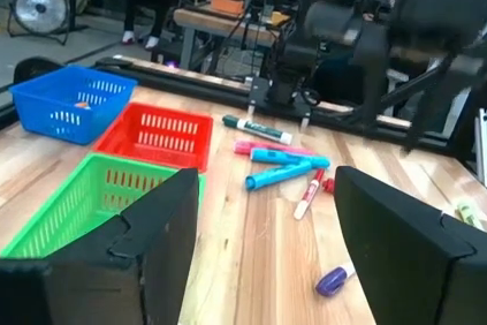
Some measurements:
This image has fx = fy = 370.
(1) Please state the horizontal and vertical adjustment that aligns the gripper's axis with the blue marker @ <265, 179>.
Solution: Right: 25 mm, down: 174 mm
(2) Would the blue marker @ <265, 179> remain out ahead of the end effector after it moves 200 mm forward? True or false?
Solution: True
